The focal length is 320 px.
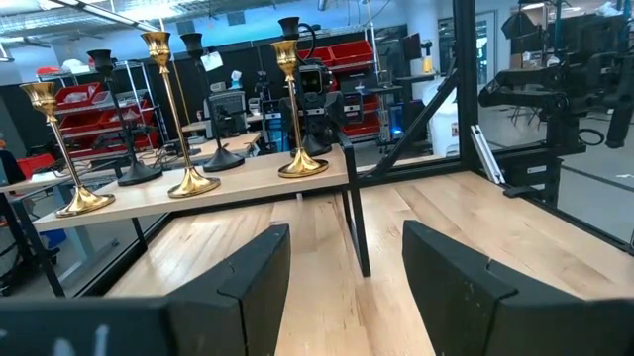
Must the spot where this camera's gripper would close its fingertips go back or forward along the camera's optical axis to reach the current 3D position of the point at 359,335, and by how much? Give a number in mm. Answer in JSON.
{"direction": "forward", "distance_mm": 220}

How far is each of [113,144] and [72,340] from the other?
10.076ft

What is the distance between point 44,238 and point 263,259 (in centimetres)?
353.2

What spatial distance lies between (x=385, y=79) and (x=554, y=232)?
3.530m

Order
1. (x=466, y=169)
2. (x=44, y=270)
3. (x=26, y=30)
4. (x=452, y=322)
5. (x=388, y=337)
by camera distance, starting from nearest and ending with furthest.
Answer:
1. (x=452, y=322)
2. (x=388, y=337)
3. (x=466, y=169)
4. (x=44, y=270)
5. (x=26, y=30)

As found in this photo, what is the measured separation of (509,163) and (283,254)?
2.670 ft

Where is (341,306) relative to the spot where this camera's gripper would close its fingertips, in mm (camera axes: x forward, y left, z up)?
(269, -15, -129)

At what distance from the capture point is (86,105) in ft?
8.358

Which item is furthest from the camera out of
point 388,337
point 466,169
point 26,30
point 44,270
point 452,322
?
point 26,30

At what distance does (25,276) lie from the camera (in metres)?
2.389

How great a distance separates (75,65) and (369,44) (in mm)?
2848

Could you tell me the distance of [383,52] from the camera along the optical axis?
144.19 inches

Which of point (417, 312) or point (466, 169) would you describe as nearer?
point (417, 312)

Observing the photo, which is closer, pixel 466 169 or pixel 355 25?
pixel 466 169

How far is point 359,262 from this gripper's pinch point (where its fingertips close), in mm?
350

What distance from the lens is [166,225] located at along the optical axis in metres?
0.710

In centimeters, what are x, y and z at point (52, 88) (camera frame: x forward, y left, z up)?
(39.1, 33.0, 11.5)

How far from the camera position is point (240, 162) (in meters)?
0.521

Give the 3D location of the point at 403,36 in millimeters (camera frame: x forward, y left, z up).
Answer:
(3619, -953, 1648)

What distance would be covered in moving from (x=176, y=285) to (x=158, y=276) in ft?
0.180

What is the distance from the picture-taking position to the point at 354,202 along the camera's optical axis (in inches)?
15.39

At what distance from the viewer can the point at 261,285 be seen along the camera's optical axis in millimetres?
69

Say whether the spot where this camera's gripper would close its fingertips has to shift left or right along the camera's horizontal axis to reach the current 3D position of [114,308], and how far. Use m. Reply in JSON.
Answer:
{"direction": "left", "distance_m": 0.033}

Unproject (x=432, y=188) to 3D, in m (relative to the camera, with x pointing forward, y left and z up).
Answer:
(0.691, -0.243, -0.016)

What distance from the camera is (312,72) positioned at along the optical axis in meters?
0.575

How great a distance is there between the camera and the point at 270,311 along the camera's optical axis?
7.9 cm

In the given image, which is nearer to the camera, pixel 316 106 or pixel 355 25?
pixel 316 106
